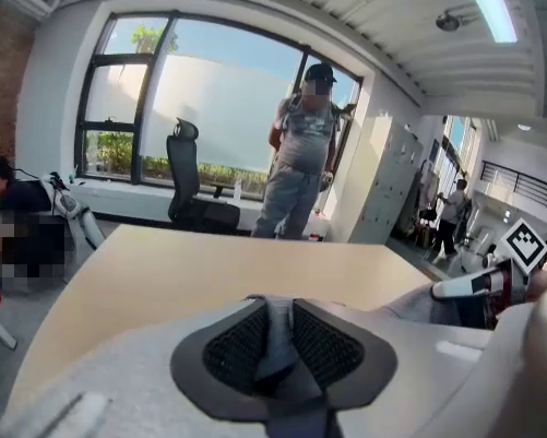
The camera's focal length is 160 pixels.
please estimate depth for the office chair seen at x=187, y=180
Answer:
Approximately 1.20 metres.
Pick the farther one: the point at x=395, y=99 or the person seen at x=300, y=152.
Answer:
The point at x=395, y=99.
What depth would a depth sensor at the camera report for the point at x=220, y=162?
Answer:
Approximately 1.89 metres.
If I'm looking through this camera, how far away is the point at x=166, y=214?
Answer:
Approximately 1.66 metres.
Give me the depth of the point at x=310, y=170.
Answer:
Approximately 1.06 metres.
Which of the point at x=174, y=90 and the point at x=305, y=260 is at the front, depth-wise?
Answer:
The point at x=305, y=260.
